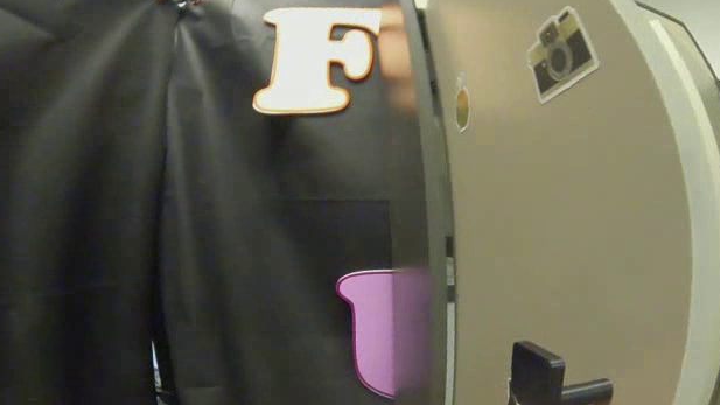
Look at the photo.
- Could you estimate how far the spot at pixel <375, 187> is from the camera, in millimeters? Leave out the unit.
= 663
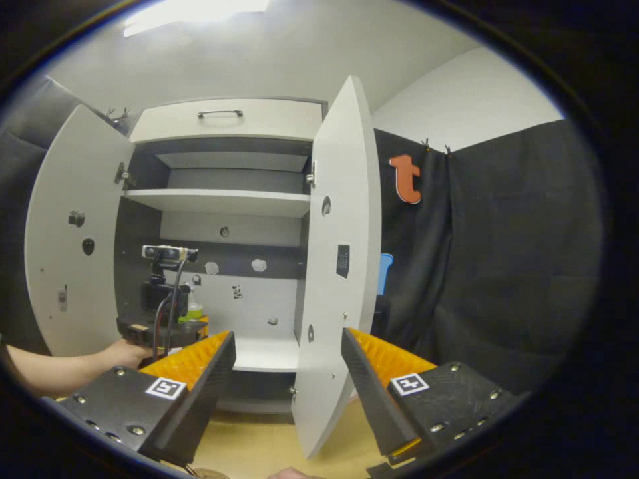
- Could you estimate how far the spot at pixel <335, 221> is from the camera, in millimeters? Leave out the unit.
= 296
